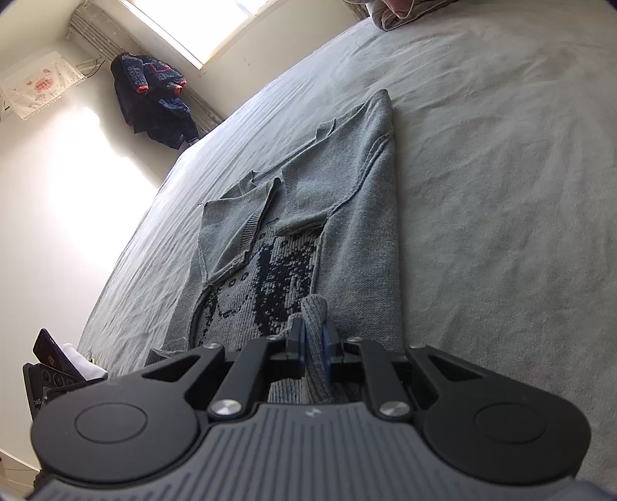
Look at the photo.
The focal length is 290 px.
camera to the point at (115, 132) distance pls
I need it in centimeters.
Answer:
about 189.7 centimeters
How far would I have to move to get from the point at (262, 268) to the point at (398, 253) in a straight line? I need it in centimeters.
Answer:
about 14.0 centimeters
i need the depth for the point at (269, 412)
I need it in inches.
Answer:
about 2.1 inches
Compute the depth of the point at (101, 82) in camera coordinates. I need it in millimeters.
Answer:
about 1789 millimeters
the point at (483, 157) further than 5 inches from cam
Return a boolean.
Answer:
true
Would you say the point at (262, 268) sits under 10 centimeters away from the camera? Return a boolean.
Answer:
false
